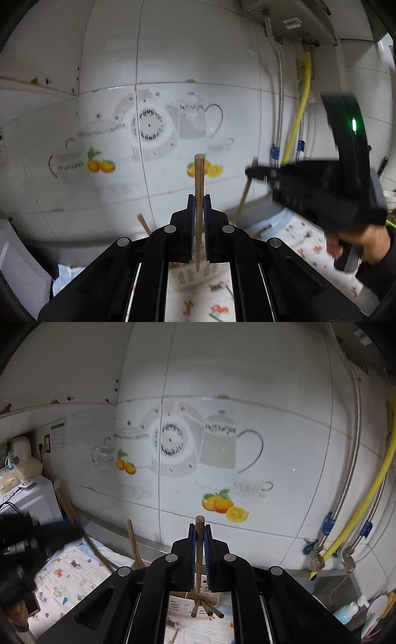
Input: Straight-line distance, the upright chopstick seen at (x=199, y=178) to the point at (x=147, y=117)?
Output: About 0.228m.
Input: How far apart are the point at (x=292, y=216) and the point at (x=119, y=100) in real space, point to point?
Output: About 0.713m.
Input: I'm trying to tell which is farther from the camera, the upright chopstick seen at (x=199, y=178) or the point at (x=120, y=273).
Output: The upright chopstick seen at (x=199, y=178).
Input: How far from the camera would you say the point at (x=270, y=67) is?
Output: About 0.372m.
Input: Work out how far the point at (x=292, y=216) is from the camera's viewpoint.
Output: About 0.533m.
